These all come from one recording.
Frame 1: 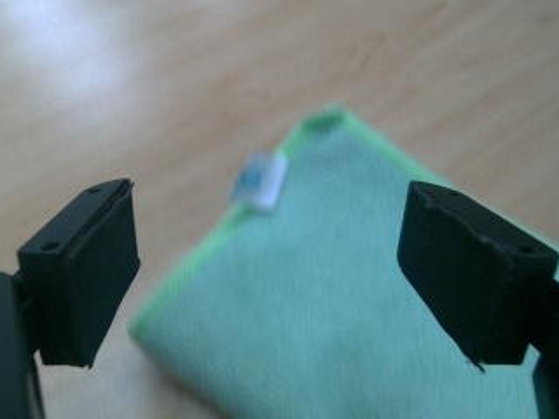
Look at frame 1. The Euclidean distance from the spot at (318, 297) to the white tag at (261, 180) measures sixty millimetres.
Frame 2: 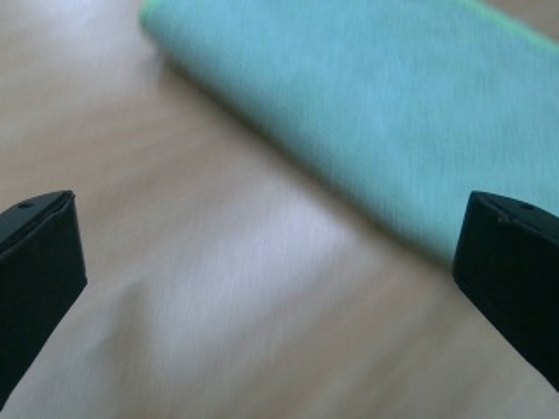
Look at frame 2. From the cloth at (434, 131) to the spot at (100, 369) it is one hundred forty-four millimetres.
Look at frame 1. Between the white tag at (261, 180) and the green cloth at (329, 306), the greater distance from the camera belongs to the white tag.
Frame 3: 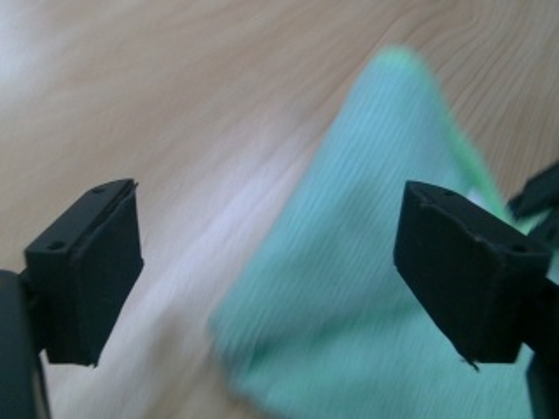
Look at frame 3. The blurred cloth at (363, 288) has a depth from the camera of one hundred fifty-seven millimetres.
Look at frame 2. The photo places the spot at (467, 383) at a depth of one hundred seventeen millimetres.
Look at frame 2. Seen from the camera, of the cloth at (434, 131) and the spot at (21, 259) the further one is the cloth at (434, 131).
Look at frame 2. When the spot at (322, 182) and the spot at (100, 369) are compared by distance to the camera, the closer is the spot at (100, 369).
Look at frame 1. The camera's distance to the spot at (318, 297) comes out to one hundred fifty-one millimetres.
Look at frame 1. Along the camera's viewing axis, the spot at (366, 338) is one hundred forty-six millimetres out.
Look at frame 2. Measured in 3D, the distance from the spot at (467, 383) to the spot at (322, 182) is seventy-eight millimetres.
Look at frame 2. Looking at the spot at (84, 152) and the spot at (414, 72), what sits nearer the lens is the spot at (84, 152).
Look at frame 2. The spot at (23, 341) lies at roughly sixty-two millimetres from the camera.
